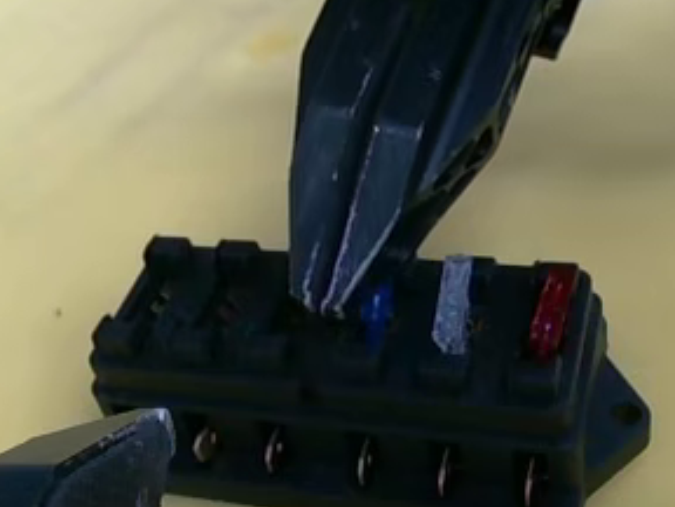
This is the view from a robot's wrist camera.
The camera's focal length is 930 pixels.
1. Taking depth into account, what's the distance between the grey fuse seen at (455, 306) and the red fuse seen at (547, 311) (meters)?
0.014 meters or so.
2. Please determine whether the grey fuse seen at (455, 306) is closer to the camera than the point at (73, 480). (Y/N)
N
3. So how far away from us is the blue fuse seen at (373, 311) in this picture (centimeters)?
Maybe 14.7 centimeters.
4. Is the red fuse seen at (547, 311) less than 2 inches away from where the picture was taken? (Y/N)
N
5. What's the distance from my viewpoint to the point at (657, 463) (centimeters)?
15.1 centimeters, roughly.
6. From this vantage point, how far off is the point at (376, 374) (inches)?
Close to 5.6 inches.
